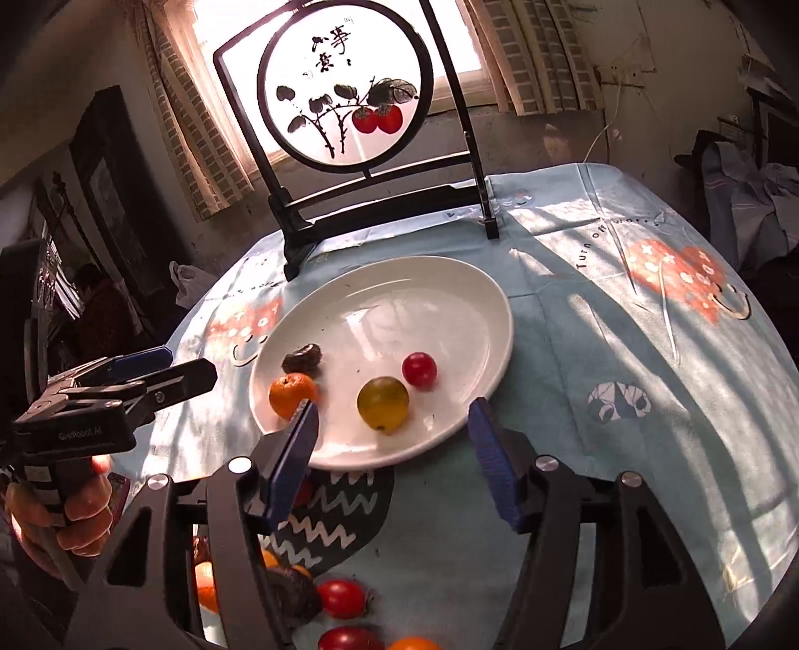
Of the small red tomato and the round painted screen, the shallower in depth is the small red tomato.
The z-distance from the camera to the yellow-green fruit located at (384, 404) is 212 mm.
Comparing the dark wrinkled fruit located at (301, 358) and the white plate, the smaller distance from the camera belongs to the dark wrinkled fruit.
